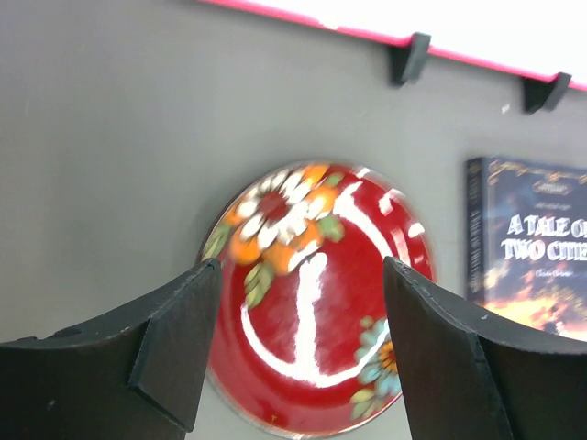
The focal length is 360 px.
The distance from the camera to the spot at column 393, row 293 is 13.0 centimetres.
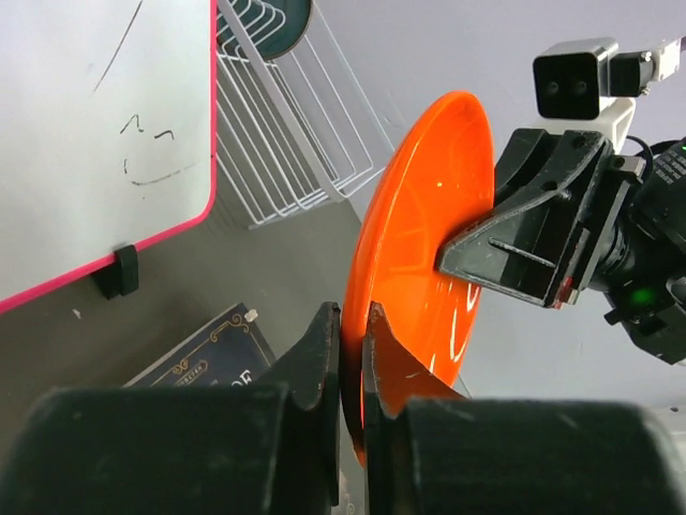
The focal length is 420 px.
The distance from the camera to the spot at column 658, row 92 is 57.8 centimetres.
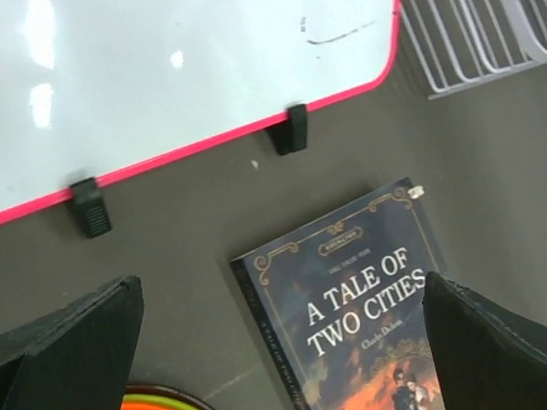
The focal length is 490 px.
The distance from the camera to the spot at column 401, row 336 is 32.6 centimetres.
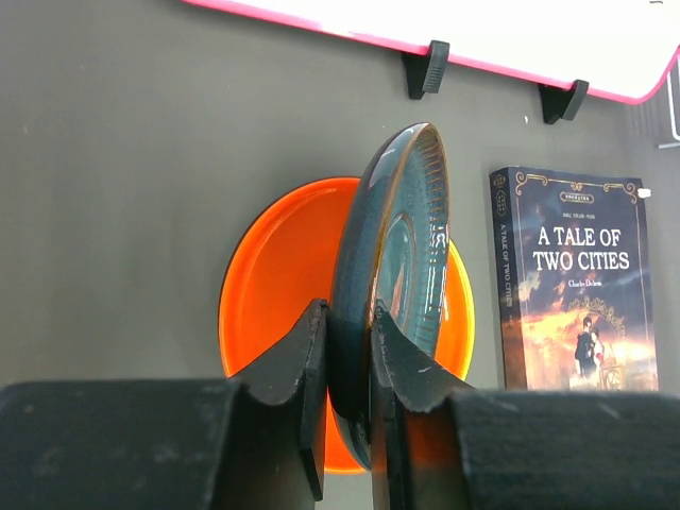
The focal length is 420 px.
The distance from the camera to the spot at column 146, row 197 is 20.6 centimetres.
